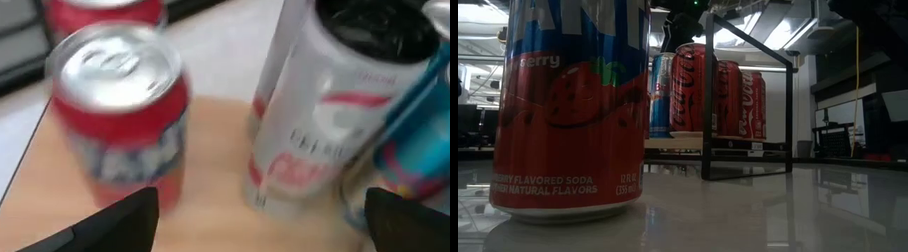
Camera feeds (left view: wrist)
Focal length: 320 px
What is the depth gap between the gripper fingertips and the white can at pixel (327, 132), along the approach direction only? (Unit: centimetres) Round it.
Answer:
about 6 centimetres
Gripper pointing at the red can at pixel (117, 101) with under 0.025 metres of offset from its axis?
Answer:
no
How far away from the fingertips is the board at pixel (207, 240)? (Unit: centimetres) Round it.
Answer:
about 13 centimetres
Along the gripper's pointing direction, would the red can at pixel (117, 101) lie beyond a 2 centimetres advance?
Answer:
yes
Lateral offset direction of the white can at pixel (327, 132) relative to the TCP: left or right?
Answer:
right
